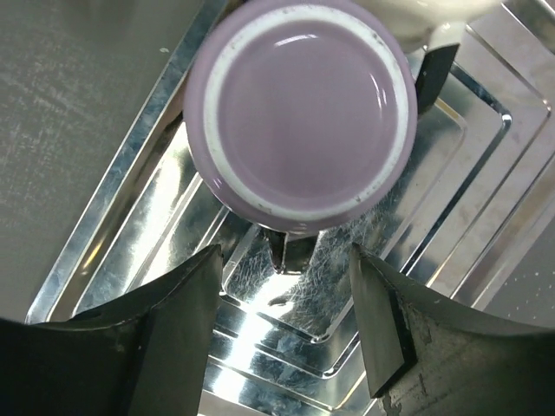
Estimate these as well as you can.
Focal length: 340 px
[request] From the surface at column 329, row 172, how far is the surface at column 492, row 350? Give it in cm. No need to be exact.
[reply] 8 centimetres
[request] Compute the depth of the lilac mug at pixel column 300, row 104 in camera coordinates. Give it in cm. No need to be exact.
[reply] 11 centimetres
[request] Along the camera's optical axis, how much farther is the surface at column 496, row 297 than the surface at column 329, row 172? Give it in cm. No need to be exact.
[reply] 14 centimetres
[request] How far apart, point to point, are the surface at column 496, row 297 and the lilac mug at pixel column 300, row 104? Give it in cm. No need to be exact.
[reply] 23 centimetres
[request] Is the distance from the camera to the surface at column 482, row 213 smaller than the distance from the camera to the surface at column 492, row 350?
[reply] No
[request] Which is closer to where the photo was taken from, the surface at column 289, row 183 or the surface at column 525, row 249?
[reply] The surface at column 289, row 183
